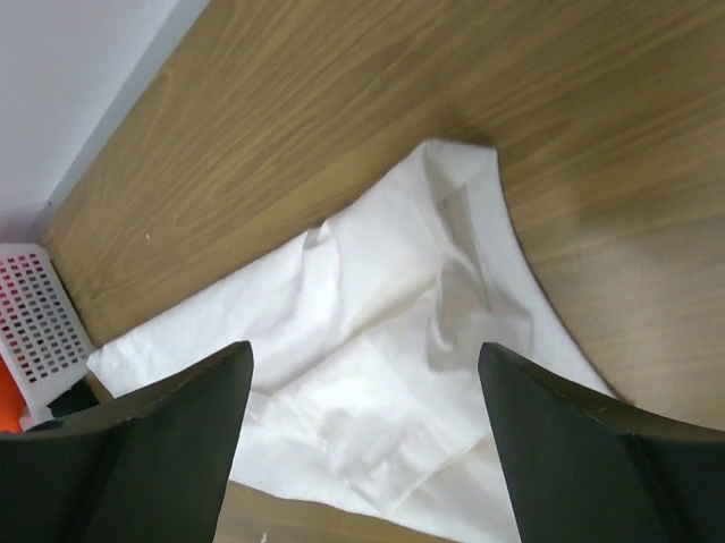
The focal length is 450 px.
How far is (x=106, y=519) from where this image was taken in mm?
68

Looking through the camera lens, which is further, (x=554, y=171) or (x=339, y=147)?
(x=339, y=147)

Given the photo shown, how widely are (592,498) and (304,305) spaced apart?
0.901 feet

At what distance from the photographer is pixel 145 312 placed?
49.2 centimetres

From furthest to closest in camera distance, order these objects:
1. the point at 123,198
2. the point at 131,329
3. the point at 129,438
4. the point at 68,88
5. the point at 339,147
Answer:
the point at 131,329, the point at 123,198, the point at 68,88, the point at 339,147, the point at 129,438

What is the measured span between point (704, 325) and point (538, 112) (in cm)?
11.9

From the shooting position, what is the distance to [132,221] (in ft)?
1.440

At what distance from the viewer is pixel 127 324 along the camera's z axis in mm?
531

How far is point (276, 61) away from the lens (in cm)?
27.0

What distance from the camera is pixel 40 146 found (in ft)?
1.407

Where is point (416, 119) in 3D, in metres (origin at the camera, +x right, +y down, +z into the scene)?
(0.029, -0.081, 0.233)

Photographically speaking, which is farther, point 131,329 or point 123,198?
point 131,329

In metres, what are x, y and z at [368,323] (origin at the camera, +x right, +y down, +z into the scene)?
(0.004, 0.033, 0.278)

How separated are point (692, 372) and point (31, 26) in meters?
0.417

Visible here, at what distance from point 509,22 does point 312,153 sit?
0.442 ft

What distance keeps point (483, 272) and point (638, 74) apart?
0.371 feet

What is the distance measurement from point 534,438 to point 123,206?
0.455 metres

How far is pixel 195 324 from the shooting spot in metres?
0.430

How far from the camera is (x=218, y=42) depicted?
292 mm

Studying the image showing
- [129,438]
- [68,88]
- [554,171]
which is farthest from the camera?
[68,88]

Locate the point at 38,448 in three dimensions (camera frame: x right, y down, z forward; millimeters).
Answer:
(-41, 22, 54)

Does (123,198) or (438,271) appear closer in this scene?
(438,271)

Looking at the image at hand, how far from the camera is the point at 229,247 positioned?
361mm
